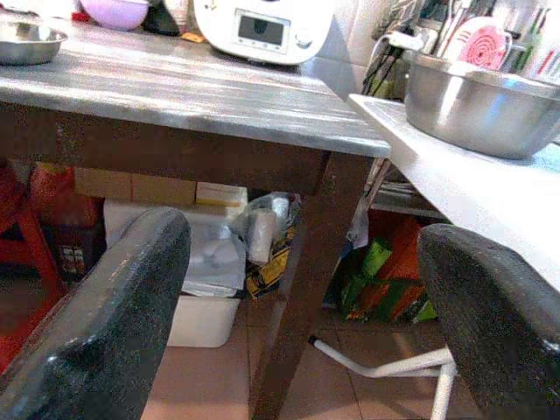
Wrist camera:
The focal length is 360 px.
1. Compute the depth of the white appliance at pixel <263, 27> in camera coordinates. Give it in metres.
Approximately 0.713 metres.
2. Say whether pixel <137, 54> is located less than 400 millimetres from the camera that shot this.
No.
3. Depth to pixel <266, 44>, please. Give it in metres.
Approximately 0.708 metres.
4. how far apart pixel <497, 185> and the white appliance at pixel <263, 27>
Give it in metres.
Approximately 0.542 metres.
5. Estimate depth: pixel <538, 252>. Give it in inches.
Approximately 11.1 inches.
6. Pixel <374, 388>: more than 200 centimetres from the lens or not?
No.
